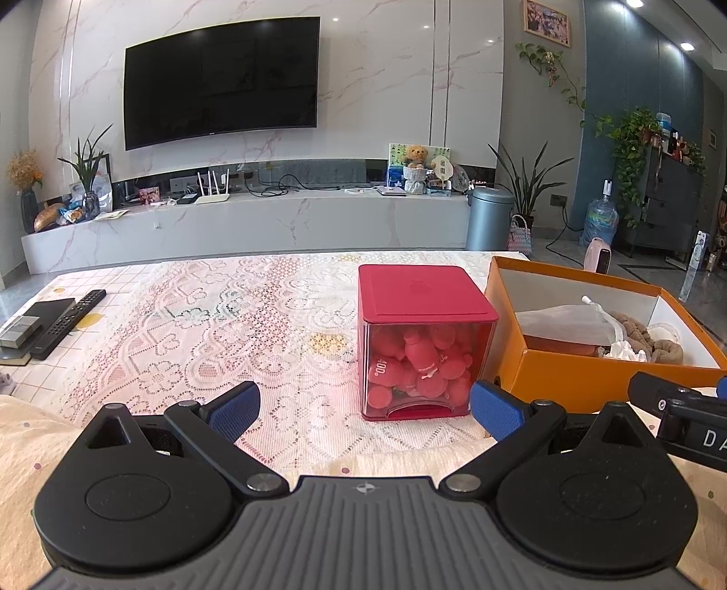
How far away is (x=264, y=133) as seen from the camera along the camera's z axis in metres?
1.73

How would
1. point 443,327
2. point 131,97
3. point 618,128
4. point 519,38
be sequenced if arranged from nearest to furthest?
point 443,327 < point 131,97 < point 519,38 < point 618,128

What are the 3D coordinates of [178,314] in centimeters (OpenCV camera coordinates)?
(-29.3, 1.8, 47.8)

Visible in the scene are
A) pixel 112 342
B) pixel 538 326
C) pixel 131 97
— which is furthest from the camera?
pixel 131 97

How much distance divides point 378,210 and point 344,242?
25.9cm

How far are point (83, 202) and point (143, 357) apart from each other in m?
2.00

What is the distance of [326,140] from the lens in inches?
71.18

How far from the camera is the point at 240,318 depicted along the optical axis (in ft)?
1.55

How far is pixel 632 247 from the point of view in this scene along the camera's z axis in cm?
210.0

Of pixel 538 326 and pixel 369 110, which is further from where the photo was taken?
pixel 369 110

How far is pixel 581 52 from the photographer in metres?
1.58

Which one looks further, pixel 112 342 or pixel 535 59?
pixel 535 59

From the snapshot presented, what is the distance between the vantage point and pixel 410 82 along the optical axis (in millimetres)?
1682

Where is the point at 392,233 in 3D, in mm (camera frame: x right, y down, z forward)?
(156, -391, 1885)

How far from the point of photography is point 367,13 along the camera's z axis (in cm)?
142.8

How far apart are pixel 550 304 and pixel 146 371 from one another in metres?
0.54

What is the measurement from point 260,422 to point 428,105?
2.02 meters

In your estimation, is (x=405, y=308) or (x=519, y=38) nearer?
(x=405, y=308)

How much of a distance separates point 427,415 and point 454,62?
6.932ft

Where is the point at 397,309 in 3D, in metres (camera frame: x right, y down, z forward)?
(0.027, 0.005, 0.280)

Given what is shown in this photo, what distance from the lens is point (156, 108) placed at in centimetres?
144.3

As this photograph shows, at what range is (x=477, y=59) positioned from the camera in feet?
5.33

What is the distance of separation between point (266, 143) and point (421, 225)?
40.36 inches
